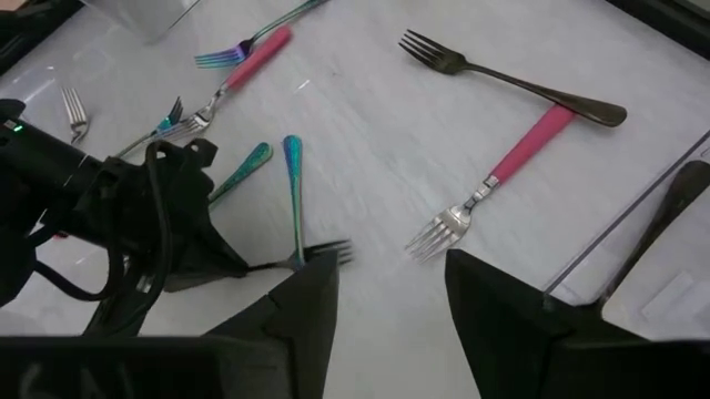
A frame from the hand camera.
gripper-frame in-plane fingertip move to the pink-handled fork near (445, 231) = right by 65 mm / down by 75 mm
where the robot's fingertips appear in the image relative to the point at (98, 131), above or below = below
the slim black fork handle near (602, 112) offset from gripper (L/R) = right by 190 mm
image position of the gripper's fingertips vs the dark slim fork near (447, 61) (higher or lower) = lower
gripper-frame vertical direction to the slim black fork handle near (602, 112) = up
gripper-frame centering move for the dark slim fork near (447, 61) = right by 77 mm / up by 62 mm
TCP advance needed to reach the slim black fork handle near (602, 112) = 201 mm
